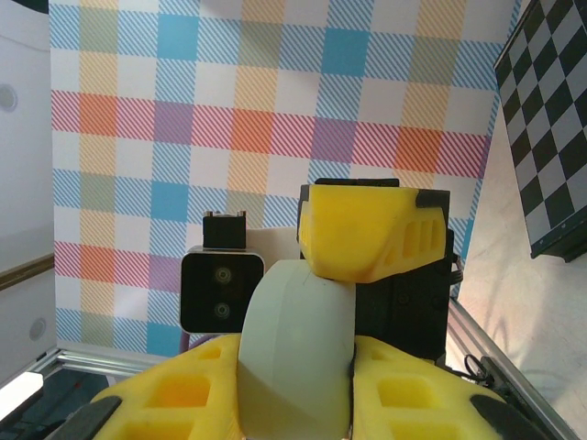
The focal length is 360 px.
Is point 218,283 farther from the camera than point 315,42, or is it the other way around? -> Point 315,42
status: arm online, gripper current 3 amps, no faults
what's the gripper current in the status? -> the gripper current is 3 amps.
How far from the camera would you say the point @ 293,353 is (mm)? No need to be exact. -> 75 mm
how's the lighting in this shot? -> bright but a bit uneven
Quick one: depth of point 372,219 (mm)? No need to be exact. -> 95 mm
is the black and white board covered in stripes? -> no, it has a checkered pattern.
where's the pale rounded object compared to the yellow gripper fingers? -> it's between the yellow fingers at the bottom of the view.
